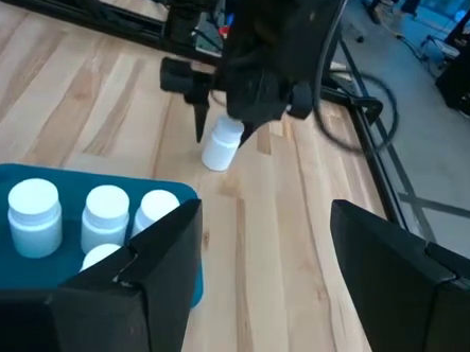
If the gripper moves 30 cm in the direction it points, is it still short of the round cap at [33, 194], or not? (Y/N) N
Could you work out how far sideways the hand has to go to line up with the round cap at [33, 194], in cm? Tell me briefly. From here, 18.2 cm left.
